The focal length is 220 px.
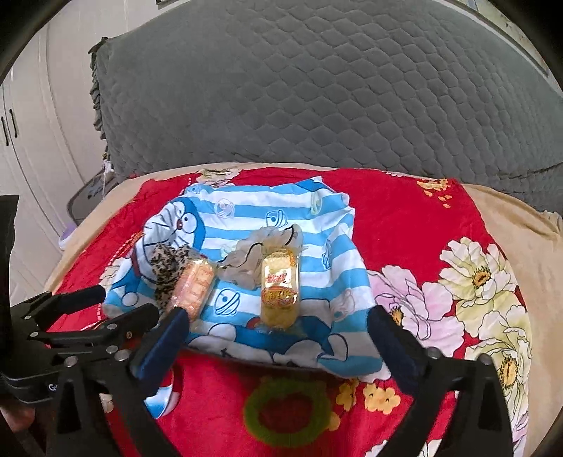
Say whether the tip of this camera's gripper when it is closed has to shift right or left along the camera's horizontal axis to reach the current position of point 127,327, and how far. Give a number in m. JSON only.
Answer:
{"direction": "left", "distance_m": 0.097}

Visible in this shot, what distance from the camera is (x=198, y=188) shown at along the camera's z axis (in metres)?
0.37

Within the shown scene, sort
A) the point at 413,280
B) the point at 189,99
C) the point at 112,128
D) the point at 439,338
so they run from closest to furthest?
the point at 439,338 < the point at 413,280 < the point at 189,99 < the point at 112,128

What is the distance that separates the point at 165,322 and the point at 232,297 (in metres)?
0.17

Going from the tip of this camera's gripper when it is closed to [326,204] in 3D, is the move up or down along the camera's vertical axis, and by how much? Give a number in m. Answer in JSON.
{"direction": "up", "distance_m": 0.091}

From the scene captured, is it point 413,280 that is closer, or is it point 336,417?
point 336,417

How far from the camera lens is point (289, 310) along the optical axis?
20.6 cm

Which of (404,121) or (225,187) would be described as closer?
(225,187)

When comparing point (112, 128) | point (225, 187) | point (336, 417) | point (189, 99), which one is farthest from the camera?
point (112, 128)

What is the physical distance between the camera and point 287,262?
8.68 inches

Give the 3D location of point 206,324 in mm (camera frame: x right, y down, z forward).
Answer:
(-88, 95, 237)

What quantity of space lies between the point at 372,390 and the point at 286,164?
0.50 meters

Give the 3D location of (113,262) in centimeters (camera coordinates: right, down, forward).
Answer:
(-30.3, 3.0, 30.8)

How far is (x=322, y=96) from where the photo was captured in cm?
41.4

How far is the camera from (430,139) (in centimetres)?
40.9

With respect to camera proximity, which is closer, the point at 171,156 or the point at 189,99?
the point at 189,99

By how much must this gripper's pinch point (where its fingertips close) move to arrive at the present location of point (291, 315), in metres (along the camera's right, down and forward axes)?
(0.011, 0.033, 0.076)

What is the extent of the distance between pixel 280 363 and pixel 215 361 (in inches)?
3.31

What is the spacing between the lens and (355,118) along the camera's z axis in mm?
432

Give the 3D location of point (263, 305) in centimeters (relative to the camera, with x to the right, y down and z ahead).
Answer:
(-1.6, 6.0, 21.3)

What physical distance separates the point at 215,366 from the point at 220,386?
0.080 ft

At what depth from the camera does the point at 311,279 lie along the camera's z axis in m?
0.26

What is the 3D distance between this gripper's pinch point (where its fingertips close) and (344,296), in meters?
0.10

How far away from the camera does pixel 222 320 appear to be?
243mm

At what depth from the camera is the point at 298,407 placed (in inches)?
6.23

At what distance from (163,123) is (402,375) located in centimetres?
71.8

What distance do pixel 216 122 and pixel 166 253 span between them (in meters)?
0.41
